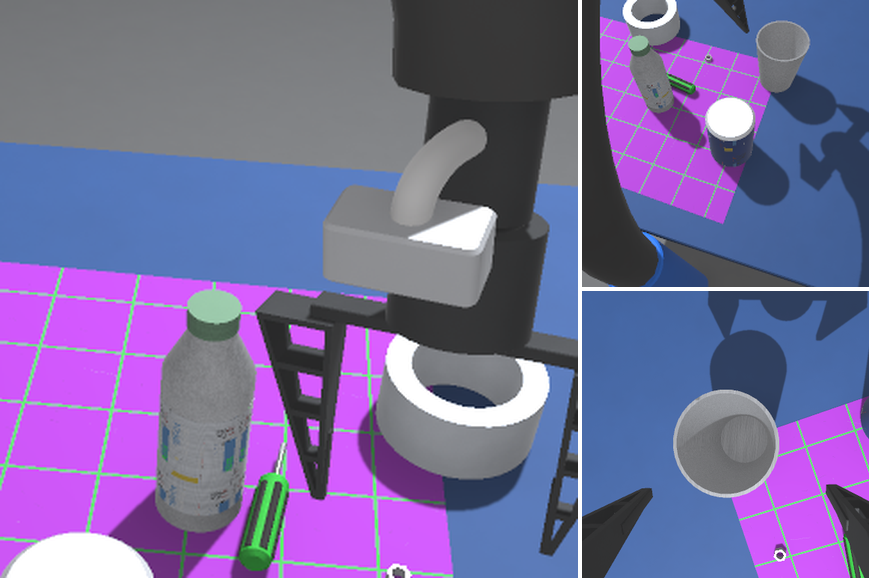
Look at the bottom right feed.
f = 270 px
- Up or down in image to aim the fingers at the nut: Down.
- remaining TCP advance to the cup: 176 millimeters.
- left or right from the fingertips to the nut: Right.
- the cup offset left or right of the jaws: Left: 26 millimeters.
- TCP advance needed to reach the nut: 135 millimeters.
